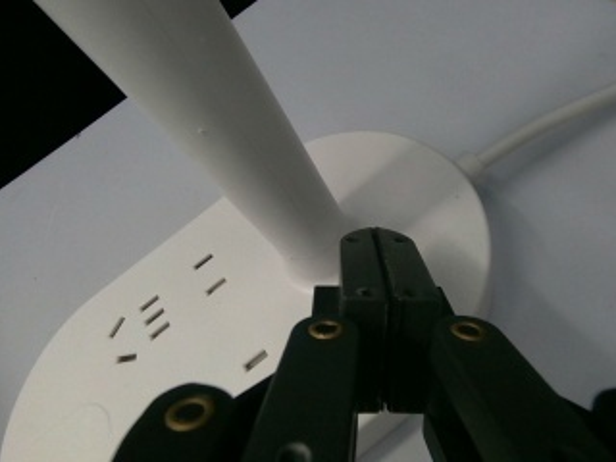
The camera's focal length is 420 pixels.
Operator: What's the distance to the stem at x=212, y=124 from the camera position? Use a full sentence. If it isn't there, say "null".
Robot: The distance between the lens and the stem at x=212, y=124 is 0.077 m.
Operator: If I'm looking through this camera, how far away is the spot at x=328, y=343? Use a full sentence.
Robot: By my estimate, the spot at x=328, y=343 is 0.065 m from the camera.
